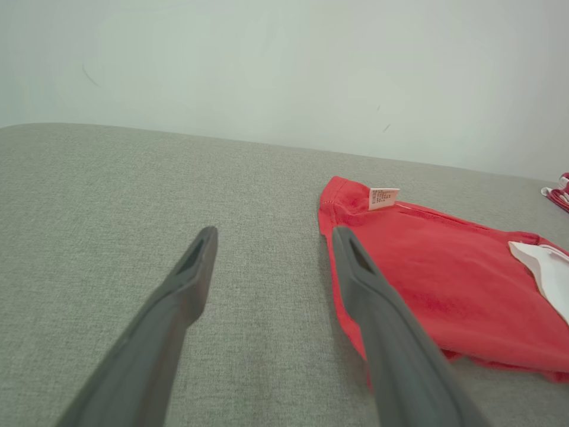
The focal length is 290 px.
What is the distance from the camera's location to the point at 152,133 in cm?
38.7

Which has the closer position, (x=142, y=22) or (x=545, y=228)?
(x=545, y=228)

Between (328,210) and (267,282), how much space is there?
0.325 feet

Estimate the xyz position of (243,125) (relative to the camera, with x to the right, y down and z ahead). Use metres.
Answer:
(-0.081, -0.171, 0.557)

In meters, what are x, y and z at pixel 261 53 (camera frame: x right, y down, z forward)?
(-0.041, -0.272, 0.484)

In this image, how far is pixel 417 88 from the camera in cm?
55.0

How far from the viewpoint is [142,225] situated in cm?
23.1

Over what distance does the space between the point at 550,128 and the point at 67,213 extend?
2.880 ft

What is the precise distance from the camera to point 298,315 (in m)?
0.196

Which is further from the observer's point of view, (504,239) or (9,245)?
(504,239)

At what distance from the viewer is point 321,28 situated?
0.472 m

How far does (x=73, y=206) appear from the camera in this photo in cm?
23.7

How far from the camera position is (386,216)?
0.269m

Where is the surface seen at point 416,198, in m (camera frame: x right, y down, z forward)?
(0.153, -0.018, 0.346)

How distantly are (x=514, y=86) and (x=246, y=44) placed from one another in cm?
52.4

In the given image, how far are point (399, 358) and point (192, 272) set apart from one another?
56 mm

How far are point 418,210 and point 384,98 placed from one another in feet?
1.149

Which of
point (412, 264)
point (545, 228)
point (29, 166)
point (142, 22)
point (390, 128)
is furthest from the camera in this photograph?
point (390, 128)

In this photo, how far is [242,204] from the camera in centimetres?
27.3

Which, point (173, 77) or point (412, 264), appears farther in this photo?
point (173, 77)

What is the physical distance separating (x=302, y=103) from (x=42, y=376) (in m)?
0.522

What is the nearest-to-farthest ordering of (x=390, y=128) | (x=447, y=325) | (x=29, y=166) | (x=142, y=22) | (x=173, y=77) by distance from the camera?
(x=447, y=325)
(x=29, y=166)
(x=142, y=22)
(x=173, y=77)
(x=390, y=128)

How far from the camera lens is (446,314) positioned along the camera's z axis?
20.2cm
